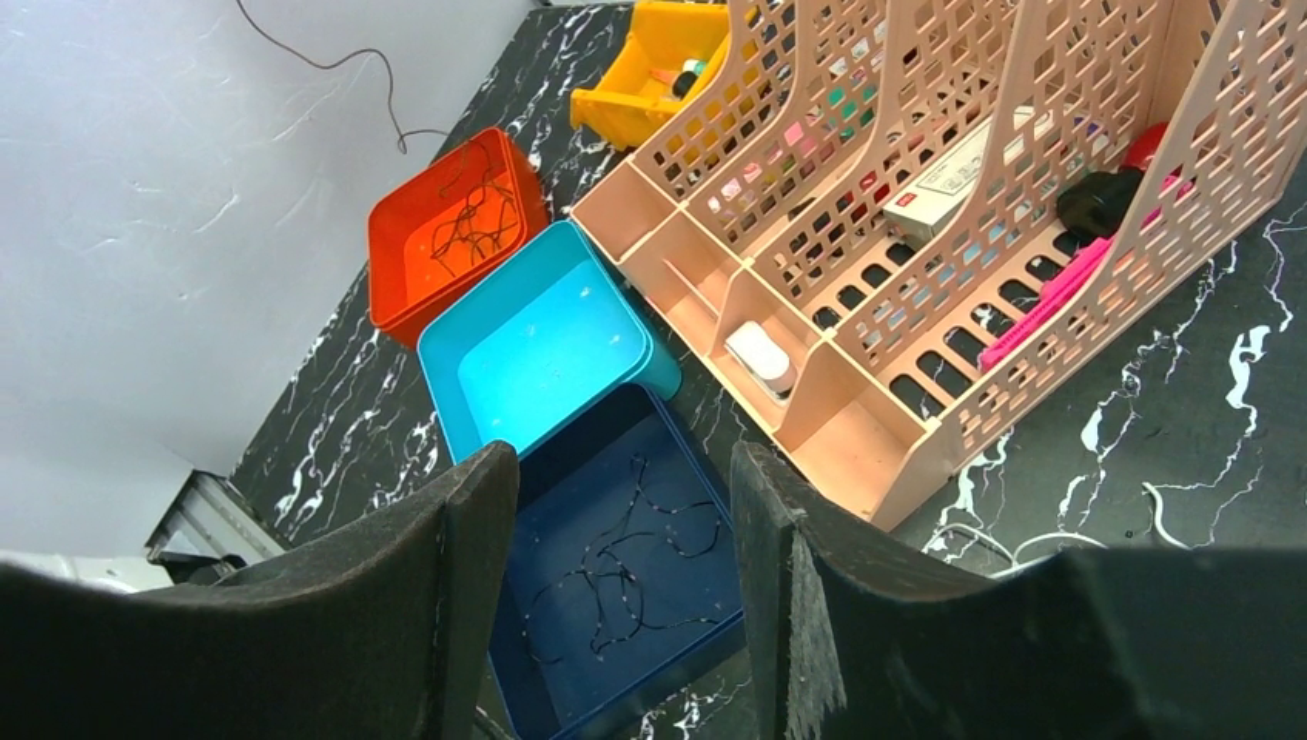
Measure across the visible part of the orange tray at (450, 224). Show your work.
Real size ≈ 21.2 cm
Edges: (370, 298), (524, 156)
Size in the image = √((524 − 370)² + (298 − 156)²) = 209 px
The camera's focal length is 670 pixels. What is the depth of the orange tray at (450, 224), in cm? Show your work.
Distance = focal length × real size ÷ size in the image = 670 × 21.2 ÷ 209 = 68.0 cm
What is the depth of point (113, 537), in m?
0.72
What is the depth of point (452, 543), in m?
0.10
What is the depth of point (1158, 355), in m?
0.39
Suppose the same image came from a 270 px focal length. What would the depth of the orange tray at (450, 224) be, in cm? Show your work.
Distance = focal length × real size ÷ size in the image = 270 × 21.2 ÷ 209 = 27.4 cm
